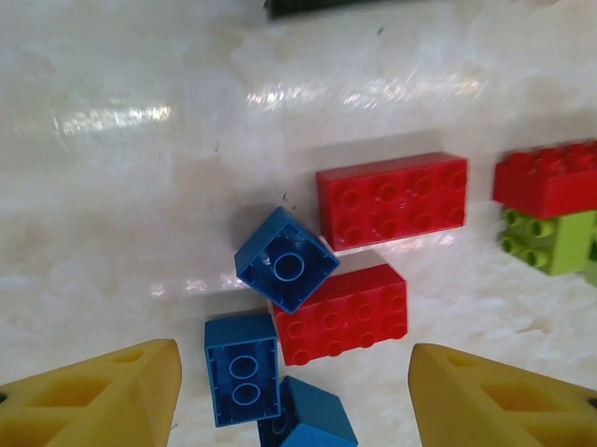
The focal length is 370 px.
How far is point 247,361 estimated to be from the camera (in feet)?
0.563

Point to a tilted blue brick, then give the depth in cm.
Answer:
(286, 258), 15.8 cm

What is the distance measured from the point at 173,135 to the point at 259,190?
0.139 feet

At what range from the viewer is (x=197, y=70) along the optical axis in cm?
14.1

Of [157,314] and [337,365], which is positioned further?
[337,365]

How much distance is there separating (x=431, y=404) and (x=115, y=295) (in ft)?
0.458

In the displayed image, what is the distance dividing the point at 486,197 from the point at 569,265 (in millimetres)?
49

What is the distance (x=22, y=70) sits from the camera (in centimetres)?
12.9

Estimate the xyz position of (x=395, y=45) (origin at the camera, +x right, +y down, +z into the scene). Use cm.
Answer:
(4.3, -7.6, 15.3)

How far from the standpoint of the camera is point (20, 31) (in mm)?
125

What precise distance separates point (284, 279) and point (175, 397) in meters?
0.070

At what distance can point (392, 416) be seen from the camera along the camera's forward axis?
229mm

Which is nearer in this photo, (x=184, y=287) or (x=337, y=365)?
(x=184, y=287)

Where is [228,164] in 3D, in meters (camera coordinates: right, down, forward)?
(-0.027, -0.026, 0.155)

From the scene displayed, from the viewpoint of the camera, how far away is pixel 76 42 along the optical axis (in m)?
0.130

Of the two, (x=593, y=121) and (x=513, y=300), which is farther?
(x=513, y=300)

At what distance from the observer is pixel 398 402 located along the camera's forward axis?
22.6 centimetres

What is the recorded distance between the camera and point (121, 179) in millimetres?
149
